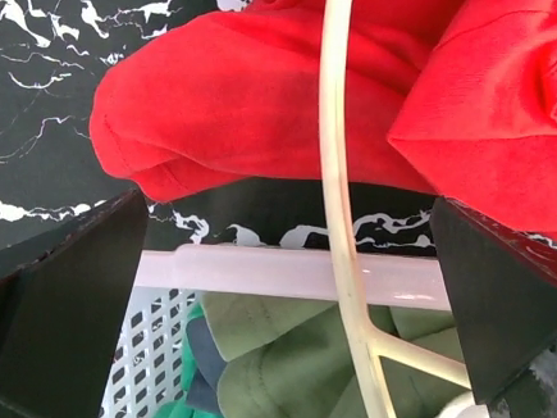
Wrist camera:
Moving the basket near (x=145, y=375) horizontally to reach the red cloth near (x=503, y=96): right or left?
right
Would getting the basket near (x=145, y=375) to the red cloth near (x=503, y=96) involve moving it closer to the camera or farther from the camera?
closer
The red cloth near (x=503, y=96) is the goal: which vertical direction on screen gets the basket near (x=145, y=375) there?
up
